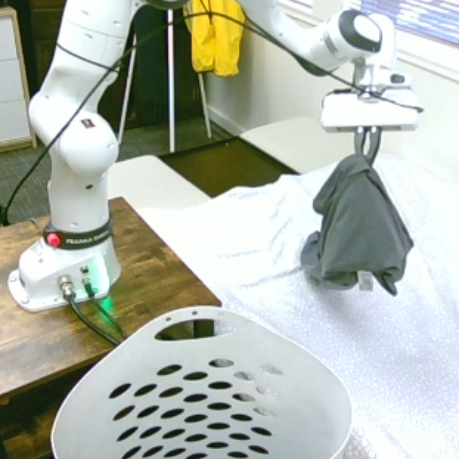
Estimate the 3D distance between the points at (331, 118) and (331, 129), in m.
0.022
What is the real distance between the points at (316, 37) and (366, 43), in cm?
10.9
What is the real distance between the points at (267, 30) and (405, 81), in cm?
29.4
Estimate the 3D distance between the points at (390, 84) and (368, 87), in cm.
4.6
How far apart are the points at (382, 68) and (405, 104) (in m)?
0.090
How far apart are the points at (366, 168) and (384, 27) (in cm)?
30.8
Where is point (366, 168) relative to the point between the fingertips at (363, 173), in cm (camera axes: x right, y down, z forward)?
0.4, -0.8, -1.2
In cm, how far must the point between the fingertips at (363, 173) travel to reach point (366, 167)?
1.6
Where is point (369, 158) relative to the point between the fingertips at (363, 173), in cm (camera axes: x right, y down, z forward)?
1.1, -2.9, -0.7
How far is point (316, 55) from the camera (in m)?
1.210
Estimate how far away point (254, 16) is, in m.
1.125
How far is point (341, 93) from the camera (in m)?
1.241
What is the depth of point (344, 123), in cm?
119.9
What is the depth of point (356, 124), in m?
1.188
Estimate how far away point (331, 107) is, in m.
1.223
